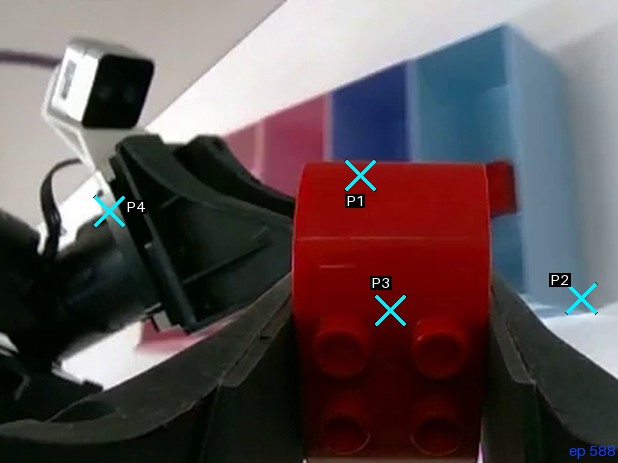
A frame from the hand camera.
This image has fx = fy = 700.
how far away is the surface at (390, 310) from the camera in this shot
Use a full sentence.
The surface at (390, 310) has a depth from the camera of 113 millimeters.
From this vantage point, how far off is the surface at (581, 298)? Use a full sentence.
Judging by eye, the surface at (581, 298) is 396 millimeters from the camera.
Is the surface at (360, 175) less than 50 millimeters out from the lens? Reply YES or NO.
NO
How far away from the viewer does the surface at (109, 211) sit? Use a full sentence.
The surface at (109, 211) is at a depth of 357 millimeters.
